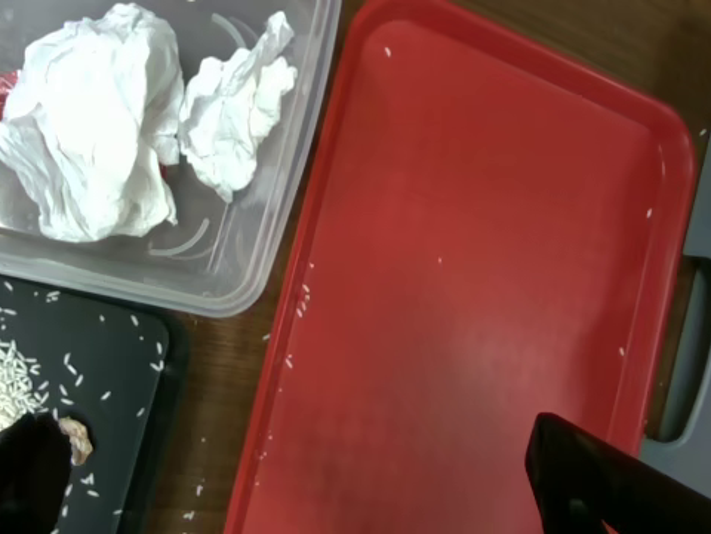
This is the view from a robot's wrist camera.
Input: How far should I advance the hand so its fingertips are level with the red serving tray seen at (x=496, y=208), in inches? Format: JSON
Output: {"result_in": 9.9}
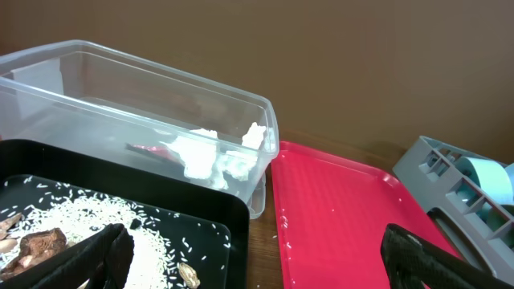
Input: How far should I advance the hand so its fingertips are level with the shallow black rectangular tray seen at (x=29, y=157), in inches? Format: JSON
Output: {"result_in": 6.7}
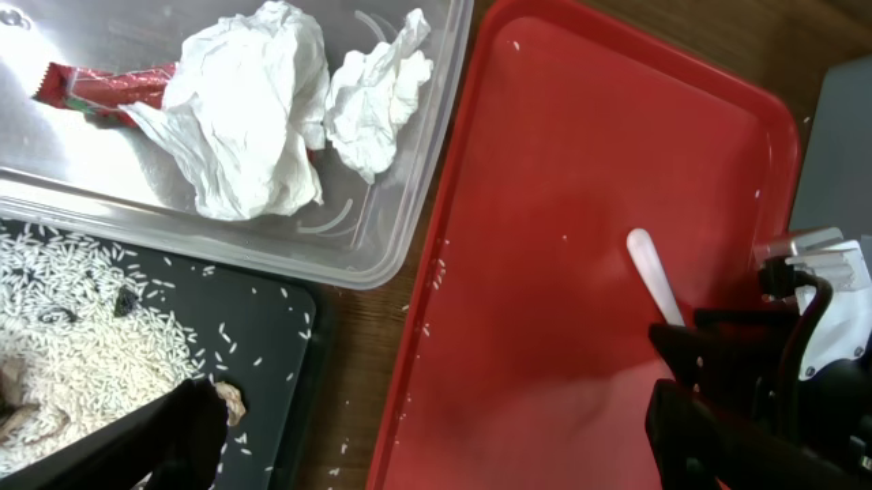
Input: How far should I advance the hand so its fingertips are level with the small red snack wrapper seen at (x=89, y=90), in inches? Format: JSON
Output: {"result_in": 6.5}
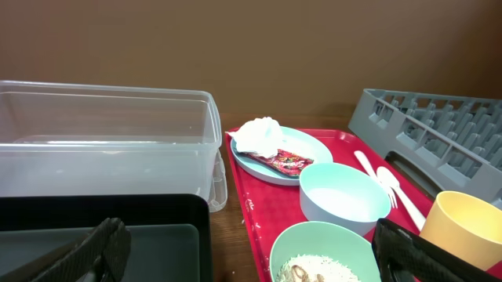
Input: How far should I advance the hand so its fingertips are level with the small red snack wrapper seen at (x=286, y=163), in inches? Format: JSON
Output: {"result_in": 11.6}
